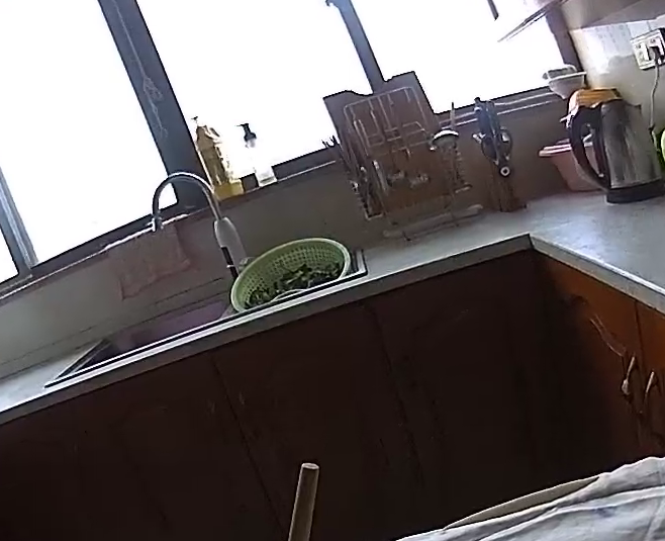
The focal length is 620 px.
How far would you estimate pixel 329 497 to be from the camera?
134.7cm

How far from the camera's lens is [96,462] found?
52.24 inches

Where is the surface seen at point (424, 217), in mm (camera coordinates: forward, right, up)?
(1617, 240, 142)

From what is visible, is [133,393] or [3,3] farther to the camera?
[3,3]

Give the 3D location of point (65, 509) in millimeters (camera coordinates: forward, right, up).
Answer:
(1351, -659, -571)

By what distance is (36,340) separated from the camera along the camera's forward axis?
189.2 cm

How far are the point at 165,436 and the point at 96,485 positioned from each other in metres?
0.232

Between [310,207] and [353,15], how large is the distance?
677 mm

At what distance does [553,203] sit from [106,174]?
4.597 feet

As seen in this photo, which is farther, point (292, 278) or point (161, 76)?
point (161, 76)

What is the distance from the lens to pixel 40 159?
1.995 metres

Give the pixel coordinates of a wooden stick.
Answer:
[300, 517]

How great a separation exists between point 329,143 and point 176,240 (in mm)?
565

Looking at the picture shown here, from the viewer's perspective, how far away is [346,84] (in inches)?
76.39

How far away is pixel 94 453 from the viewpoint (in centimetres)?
132.4

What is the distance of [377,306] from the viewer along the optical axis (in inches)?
49.79

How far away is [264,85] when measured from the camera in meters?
1.948

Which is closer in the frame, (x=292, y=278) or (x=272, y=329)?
(x=272, y=329)
